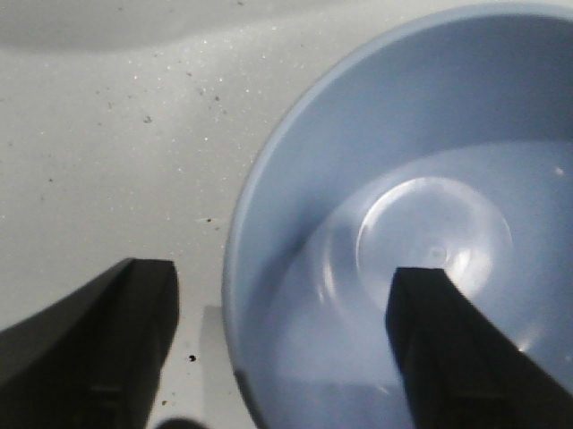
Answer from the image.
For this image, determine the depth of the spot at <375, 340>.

Approx. 5.9 in

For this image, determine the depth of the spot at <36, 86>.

Approx. 6.4 in

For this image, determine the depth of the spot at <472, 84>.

Approx. 5.0 in

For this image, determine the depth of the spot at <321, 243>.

Approx. 5.9 in

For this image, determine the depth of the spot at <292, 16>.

Approx. 6.2 in

